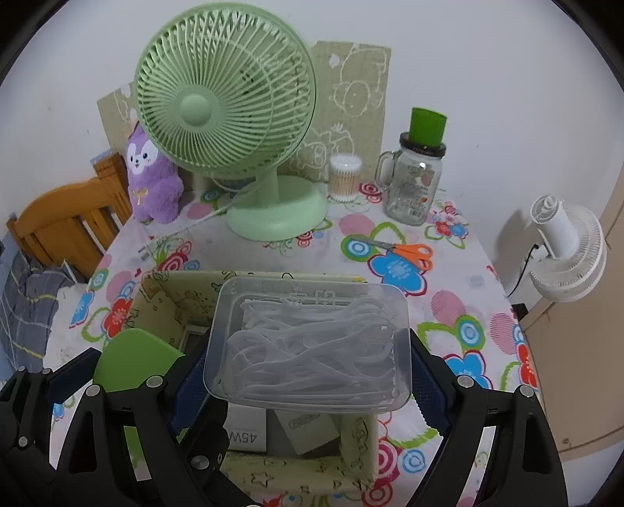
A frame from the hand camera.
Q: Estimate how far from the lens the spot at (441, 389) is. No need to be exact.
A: Estimated at 7 cm.
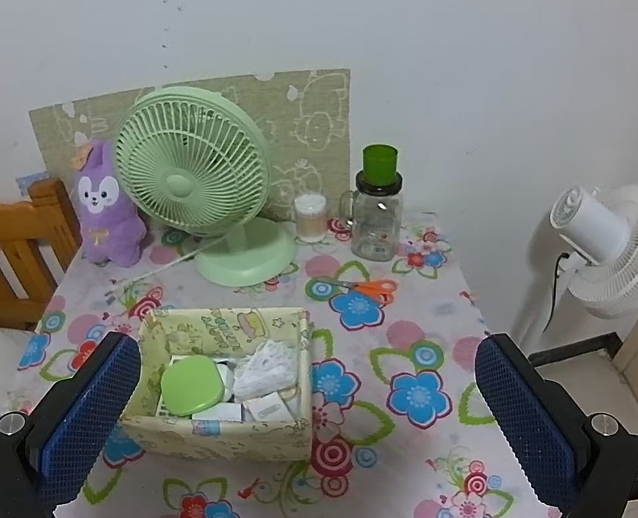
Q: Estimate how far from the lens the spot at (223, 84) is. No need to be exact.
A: Estimated at 60 cm.
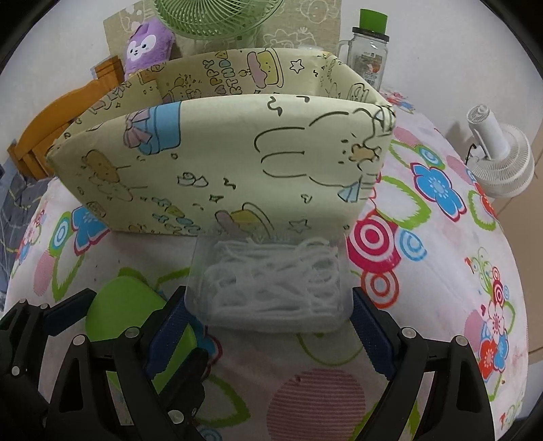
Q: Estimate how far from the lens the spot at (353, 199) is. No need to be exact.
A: Estimated at 10 cm.
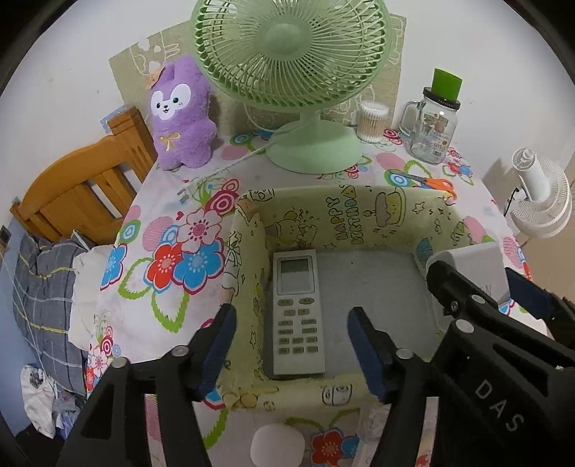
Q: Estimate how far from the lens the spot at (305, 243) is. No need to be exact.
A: Estimated at 22 cm.
